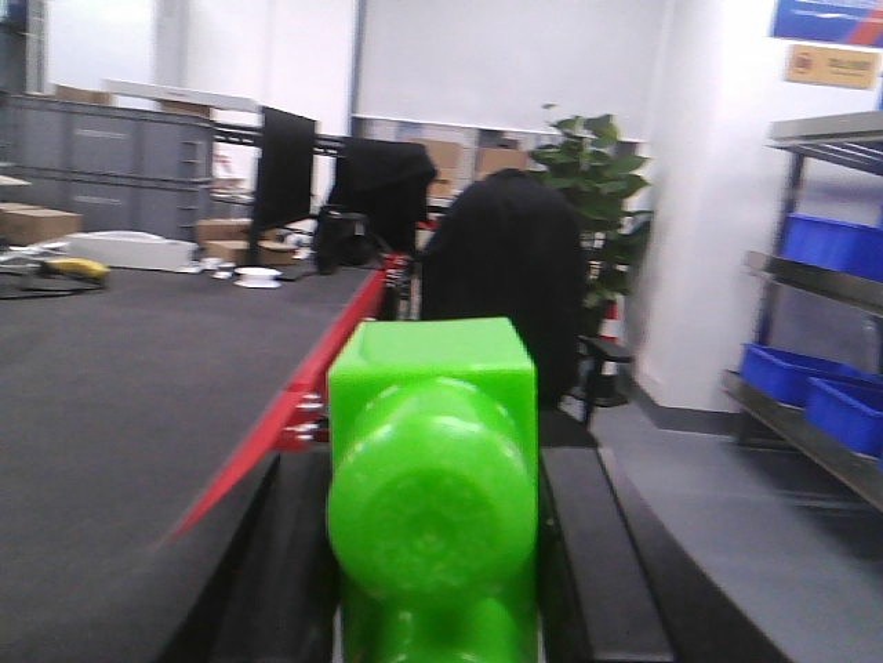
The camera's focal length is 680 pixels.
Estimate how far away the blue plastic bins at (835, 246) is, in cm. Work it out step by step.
True size ≈ 16.6 cm
Opposite edges: (831, 269), (841, 221)
Size in the image = √((841 − 831)² + (269 − 221)²) = 49 px
Depth = focal length × true size / size in the image = 680 × 16.6 / 49 = 230.4 cm
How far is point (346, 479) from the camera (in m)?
0.08
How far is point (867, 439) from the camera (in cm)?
212.2
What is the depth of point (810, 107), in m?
2.85
